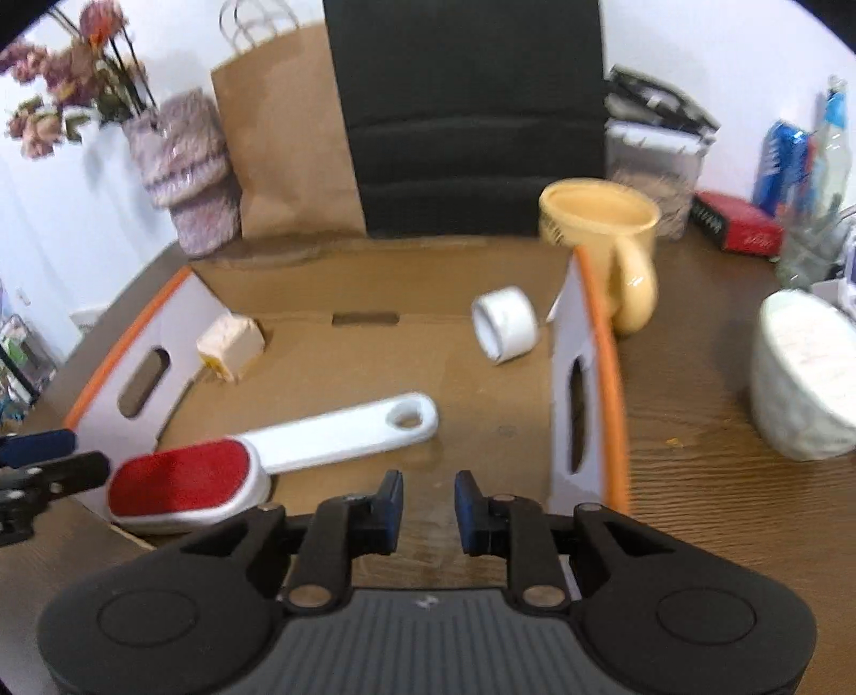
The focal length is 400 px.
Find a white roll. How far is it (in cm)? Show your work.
Pixel: (503, 315)
Edges: (493, 292), (517, 356)
Apparent size = √((517 − 493)² + (356 − 292)²) = 68 px
Actual size ≈ 4.4 cm
Depth = focal length × actual size / apparent size = 400 × 4.4 / 68 = 25.9 cm
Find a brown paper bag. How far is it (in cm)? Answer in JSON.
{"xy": [277, 92], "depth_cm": 34.8}
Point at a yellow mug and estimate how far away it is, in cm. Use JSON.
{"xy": [619, 213], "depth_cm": 28.4}
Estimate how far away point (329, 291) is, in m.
0.308
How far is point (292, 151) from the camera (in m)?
0.398
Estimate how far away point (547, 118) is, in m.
0.290
